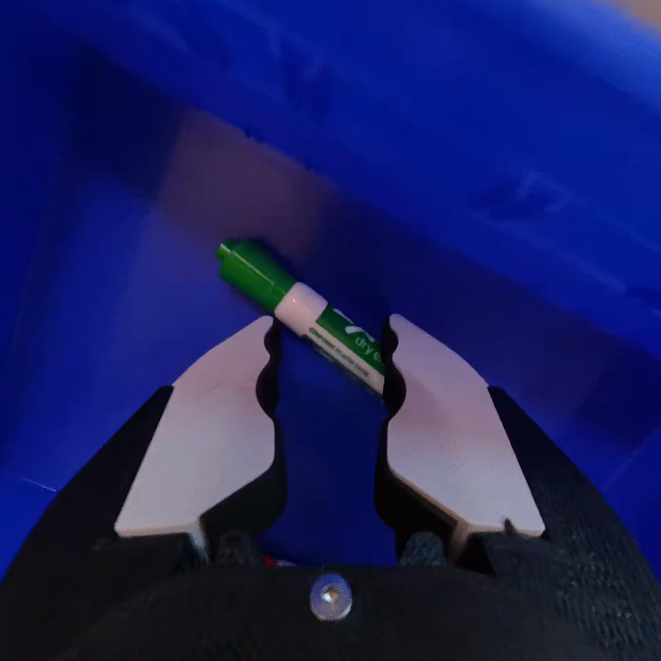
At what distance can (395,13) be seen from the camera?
0.05 meters

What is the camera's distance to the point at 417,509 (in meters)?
0.07

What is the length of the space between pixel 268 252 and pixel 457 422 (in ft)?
0.30

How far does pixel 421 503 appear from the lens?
2.55 inches

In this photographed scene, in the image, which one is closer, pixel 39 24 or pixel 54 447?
pixel 39 24

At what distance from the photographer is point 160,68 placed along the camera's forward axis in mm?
112

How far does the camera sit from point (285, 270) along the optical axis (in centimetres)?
13.7

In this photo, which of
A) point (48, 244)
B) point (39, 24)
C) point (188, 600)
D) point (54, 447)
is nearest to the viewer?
point (188, 600)

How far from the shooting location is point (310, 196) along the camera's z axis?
139mm

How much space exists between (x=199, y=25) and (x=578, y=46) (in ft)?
0.23

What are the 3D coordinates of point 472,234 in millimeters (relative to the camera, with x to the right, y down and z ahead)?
(44, -29, 115)

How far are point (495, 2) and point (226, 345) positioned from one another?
0.308 ft

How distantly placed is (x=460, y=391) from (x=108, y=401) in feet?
0.49

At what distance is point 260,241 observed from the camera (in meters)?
0.14

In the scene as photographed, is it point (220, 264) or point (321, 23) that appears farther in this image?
point (220, 264)

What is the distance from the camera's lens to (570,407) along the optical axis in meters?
0.16

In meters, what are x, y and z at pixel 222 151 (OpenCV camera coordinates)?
(-0.039, -0.064, 0.136)
